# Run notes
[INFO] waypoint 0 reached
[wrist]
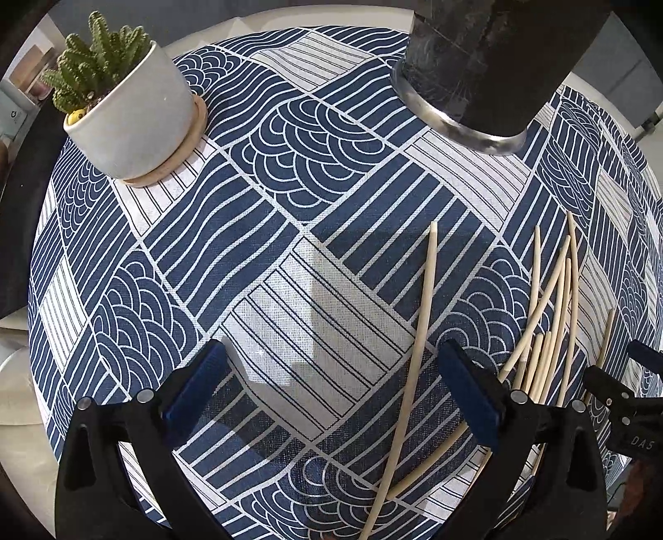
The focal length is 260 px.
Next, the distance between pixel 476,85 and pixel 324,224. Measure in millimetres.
about 117 mm
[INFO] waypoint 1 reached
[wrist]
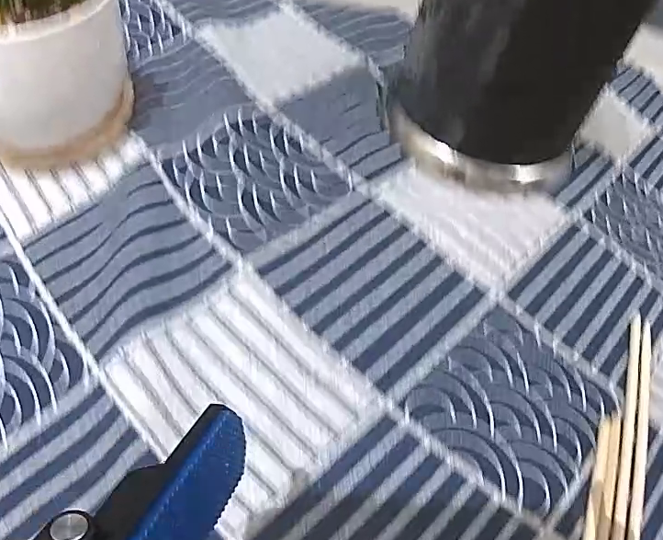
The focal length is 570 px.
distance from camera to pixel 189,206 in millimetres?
about 237 mm
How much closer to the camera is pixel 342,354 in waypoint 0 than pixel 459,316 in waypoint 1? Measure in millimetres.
116 mm
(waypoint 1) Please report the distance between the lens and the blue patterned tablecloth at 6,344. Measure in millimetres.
about 187 mm
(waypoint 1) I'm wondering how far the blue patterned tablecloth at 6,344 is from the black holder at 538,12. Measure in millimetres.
about 243 mm
